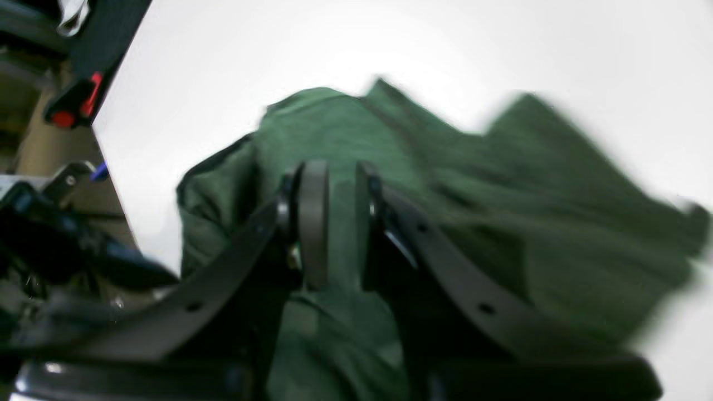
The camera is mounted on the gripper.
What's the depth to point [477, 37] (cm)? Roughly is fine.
About 16 centimeters.

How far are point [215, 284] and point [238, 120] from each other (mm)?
roughly 207 millimeters

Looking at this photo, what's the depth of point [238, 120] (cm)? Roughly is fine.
Point [238, 120] sits about 24 centimeters away.

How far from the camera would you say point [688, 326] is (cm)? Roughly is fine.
11 centimeters.

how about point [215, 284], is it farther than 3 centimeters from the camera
Yes.

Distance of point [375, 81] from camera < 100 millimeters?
No.

